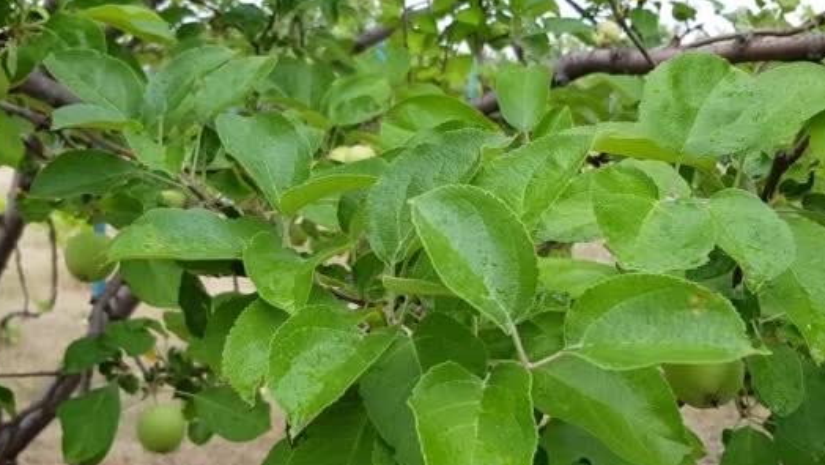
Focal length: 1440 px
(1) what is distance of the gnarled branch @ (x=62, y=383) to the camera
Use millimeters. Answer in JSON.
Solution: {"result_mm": 1533}
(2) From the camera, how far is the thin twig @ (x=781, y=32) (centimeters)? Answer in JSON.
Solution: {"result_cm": 107.4}
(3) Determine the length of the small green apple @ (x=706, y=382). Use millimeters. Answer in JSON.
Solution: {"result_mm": 45}
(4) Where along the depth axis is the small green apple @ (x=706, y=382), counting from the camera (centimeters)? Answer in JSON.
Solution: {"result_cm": 86.1}
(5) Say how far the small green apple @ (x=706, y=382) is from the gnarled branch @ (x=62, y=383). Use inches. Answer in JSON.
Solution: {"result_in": 33.9}
